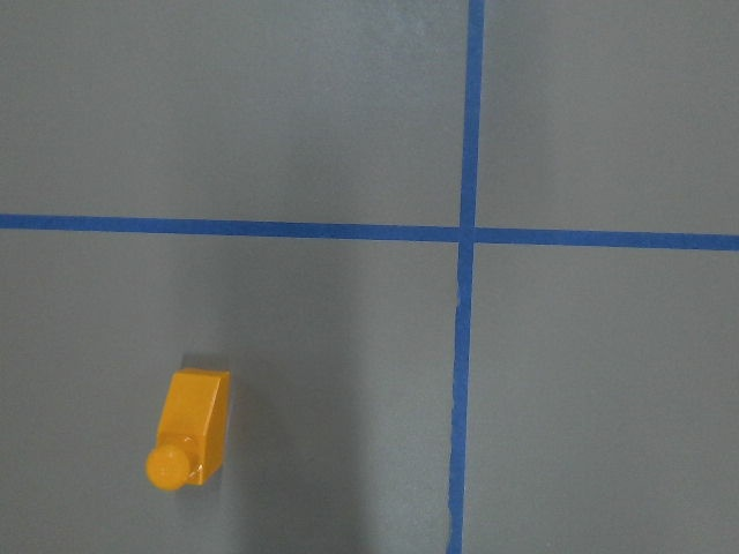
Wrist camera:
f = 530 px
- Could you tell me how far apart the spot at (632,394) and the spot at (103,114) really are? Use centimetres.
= 39.3
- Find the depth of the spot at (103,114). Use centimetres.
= 35.8
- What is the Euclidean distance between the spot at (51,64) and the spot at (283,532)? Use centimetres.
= 35.2
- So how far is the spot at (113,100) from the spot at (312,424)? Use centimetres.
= 25.4
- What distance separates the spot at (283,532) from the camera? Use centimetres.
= 35.6
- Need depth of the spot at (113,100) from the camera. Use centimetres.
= 35.8
